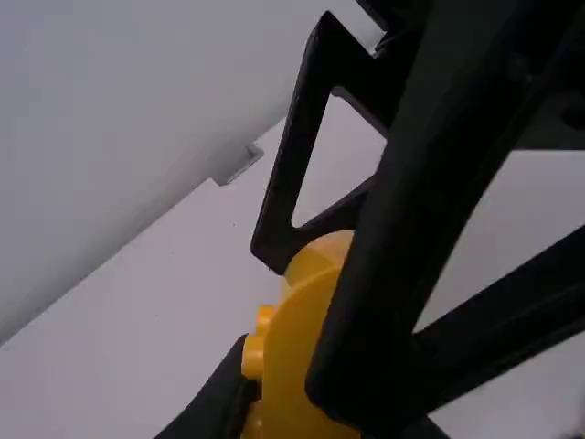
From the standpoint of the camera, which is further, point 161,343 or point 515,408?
point 161,343

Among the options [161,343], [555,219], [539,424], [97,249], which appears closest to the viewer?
[539,424]

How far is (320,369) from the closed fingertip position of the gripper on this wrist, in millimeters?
46

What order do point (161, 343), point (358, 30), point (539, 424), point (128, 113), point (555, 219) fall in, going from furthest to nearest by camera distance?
point (358, 30), point (128, 113), point (161, 343), point (555, 219), point (539, 424)

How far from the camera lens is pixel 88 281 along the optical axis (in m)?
0.39

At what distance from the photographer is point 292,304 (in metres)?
0.06

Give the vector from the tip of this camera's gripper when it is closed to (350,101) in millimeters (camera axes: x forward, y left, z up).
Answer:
(25, -16, 75)

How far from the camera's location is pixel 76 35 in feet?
1.00

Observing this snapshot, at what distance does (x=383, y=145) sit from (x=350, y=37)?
282 millimetres

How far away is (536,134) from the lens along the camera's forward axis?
93 mm

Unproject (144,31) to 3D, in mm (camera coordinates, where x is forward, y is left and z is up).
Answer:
(336, 148, 182)

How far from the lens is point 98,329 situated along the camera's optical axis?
35.1cm

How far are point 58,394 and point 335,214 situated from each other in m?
0.34

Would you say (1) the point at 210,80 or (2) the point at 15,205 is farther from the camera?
(1) the point at 210,80

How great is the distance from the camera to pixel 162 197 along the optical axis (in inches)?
17.24

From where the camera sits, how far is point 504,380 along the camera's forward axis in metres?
0.23

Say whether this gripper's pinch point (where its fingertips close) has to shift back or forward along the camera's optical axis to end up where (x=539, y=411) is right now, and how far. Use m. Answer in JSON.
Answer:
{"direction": "forward", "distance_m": 0.122}

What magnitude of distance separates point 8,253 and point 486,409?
44.7 centimetres

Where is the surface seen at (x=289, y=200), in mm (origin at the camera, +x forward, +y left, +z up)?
(116, 4, 7)

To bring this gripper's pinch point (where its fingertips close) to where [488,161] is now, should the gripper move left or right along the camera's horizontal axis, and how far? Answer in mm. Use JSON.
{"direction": "right", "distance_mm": 21}

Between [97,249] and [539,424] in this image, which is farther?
[97,249]

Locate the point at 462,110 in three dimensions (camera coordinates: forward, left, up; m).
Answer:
(0.038, -0.017, 0.012)

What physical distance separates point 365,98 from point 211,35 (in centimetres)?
32.6

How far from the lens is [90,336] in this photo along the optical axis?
0.35 metres

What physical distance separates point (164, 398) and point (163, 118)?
10.99 inches

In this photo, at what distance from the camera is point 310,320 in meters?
0.06

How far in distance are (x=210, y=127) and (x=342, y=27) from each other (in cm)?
34.7
